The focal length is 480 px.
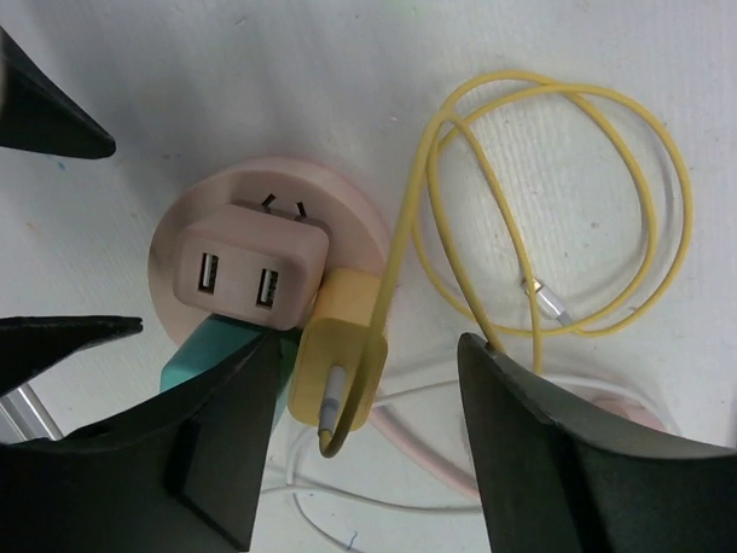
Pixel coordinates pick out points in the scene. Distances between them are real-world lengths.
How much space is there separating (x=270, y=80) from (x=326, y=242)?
2.90 inches

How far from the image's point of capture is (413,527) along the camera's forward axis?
0.900ft

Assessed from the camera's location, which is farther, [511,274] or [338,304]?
[511,274]

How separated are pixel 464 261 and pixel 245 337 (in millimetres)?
100

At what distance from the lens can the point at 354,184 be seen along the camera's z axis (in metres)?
0.20

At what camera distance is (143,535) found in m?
0.06

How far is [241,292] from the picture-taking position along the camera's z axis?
14.0cm

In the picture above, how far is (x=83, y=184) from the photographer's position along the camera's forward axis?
0.21 meters

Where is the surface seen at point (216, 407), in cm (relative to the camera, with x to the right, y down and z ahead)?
(-2.8, 2.4, 8.8)

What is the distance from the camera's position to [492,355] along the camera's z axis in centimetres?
11.8

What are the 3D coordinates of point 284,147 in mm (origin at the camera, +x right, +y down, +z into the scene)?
(-35, -53, 196)

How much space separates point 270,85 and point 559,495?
0.17 m

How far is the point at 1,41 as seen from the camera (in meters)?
0.12

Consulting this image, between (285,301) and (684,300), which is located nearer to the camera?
(285,301)

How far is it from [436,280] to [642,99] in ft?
0.34

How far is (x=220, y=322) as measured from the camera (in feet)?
0.54

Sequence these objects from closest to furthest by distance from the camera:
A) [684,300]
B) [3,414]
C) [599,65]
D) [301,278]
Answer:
[301,278] → [599,65] → [684,300] → [3,414]

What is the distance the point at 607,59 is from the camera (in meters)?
0.17

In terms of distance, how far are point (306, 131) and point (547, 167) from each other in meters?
0.10

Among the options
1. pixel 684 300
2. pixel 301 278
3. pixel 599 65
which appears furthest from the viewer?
pixel 684 300

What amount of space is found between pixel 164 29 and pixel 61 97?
0.06 m

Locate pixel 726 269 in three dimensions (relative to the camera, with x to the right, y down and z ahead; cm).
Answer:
(15.1, -0.3, 19.7)

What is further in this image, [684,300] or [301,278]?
[684,300]
